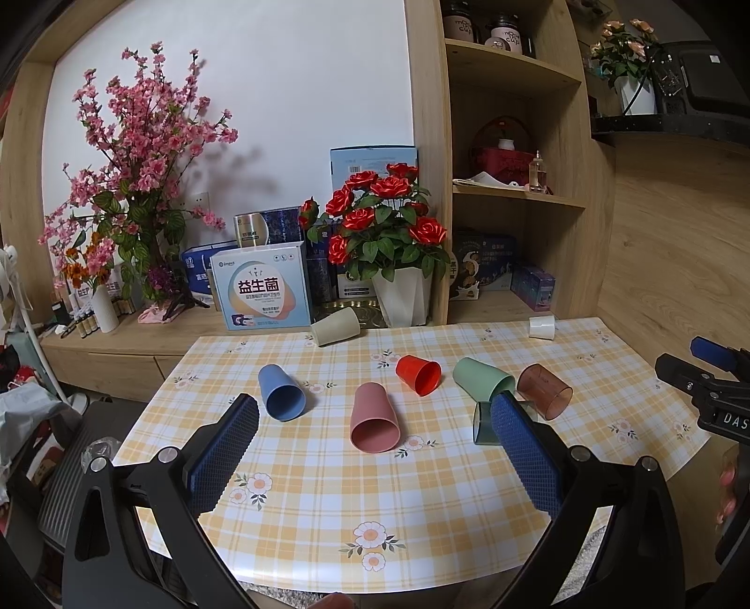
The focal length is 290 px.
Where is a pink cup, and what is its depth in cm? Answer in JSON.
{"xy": [373, 436], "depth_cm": 40.9}
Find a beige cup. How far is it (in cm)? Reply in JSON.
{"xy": [340, 326], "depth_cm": 65.8}
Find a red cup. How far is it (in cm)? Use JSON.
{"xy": [423, 375], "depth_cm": 52.2}
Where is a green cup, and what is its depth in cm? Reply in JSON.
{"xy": [483, 381], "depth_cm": 44.0}
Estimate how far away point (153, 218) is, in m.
0.768
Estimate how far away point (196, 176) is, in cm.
85.6
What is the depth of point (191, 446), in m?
0.071
